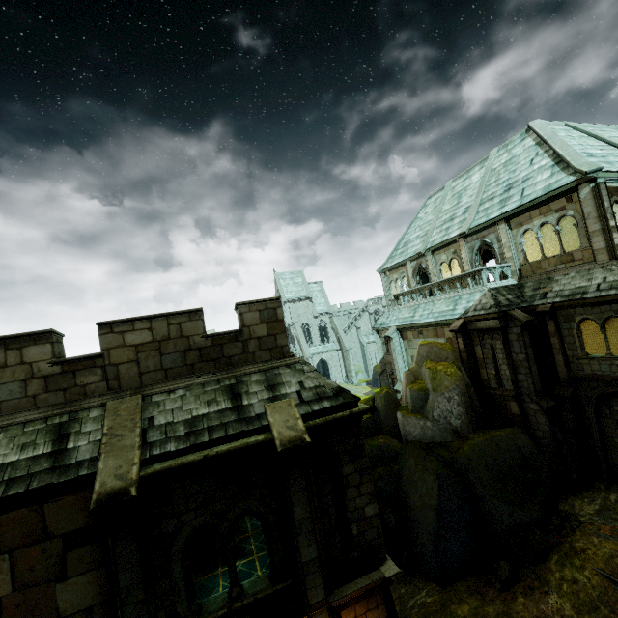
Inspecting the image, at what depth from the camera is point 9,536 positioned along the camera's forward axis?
242 inches

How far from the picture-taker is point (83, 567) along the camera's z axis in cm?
644

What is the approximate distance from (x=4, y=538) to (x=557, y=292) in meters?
21.4

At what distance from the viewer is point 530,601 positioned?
11.1m

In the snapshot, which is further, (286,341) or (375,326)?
(375,326)

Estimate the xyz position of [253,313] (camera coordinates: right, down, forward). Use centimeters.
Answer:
(-170, 13, 948)

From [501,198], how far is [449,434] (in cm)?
1456

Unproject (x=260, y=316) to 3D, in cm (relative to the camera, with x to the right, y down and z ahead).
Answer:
(-150, 22, 953)

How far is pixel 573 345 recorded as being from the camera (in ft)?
49.2

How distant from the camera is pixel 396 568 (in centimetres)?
829

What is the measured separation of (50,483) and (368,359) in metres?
52.3

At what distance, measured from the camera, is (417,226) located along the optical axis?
28719 millimetres

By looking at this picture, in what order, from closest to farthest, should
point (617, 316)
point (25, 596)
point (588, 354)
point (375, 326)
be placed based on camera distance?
point (25, 596) < point (617, 316) < point (588, 354) < point (375, 326)

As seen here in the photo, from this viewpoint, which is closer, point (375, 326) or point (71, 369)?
point (71, 369)

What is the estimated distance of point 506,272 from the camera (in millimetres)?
18266

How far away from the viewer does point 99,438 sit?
727 cm

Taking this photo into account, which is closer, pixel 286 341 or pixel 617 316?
pixel 286 341

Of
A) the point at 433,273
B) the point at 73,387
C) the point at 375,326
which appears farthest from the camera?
the point at 375,326

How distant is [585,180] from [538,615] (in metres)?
17.6

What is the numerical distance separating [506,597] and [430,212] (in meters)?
25.5

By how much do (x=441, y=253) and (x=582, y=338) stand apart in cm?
1087

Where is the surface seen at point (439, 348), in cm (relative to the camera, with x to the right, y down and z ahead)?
(761, 227, 1797)

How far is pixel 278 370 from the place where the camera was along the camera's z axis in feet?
30.2
